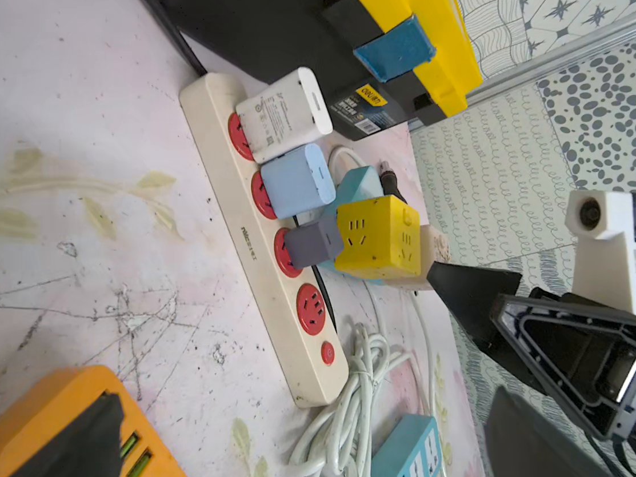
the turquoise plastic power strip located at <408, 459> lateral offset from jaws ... Right 3.7 in.
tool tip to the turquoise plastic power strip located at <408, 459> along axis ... 6.0 in.
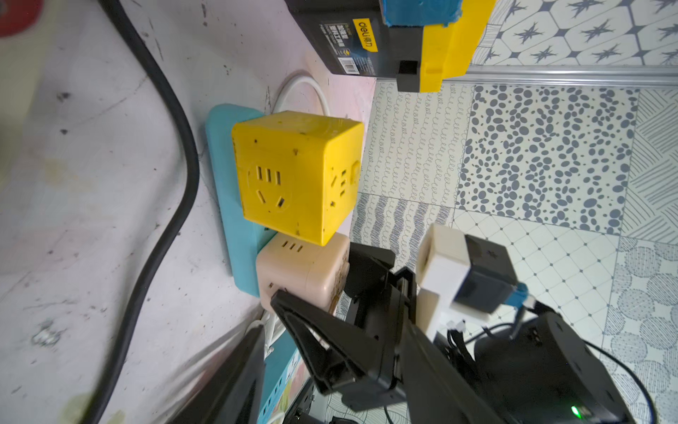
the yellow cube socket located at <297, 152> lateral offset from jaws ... Left 0.7 in.
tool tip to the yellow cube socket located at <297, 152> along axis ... 2.4 in.
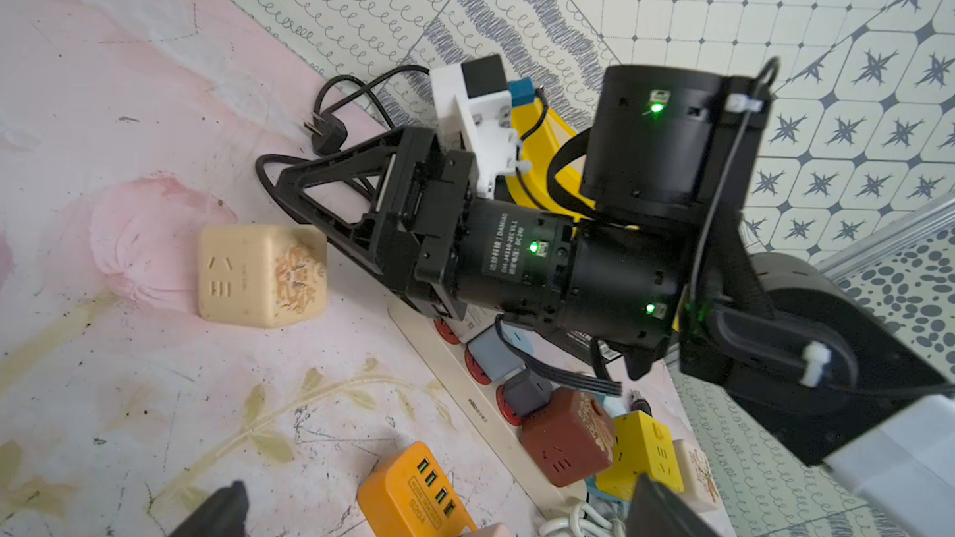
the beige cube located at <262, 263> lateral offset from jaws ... Left 4.0 in.
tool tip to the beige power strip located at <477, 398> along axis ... 9.5 in.
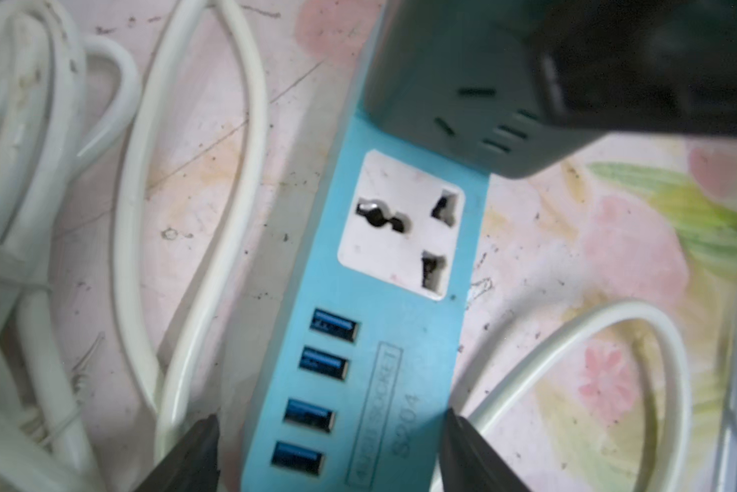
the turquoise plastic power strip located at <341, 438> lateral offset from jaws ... Right 0.1 in.
